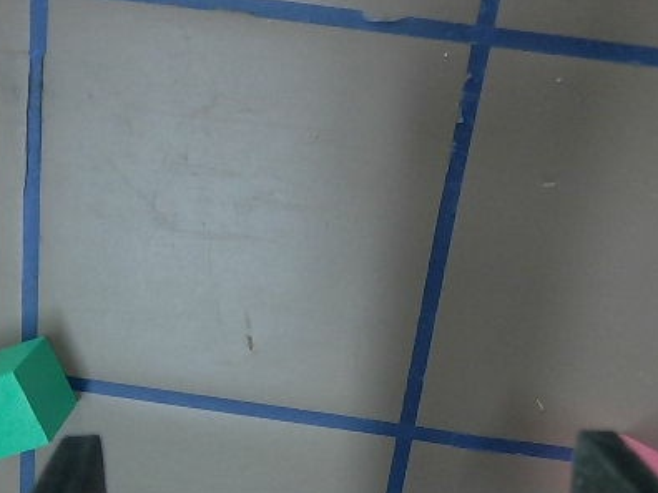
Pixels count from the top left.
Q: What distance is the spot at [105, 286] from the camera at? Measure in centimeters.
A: About 46.3 cm.
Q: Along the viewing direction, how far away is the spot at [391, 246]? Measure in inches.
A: Roughly 17.7 in.
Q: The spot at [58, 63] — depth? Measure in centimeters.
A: I'd say 42.6 cm.
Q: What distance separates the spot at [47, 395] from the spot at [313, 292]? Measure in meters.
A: 0.170 m
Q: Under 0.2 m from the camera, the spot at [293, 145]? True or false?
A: false
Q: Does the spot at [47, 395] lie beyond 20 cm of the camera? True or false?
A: true
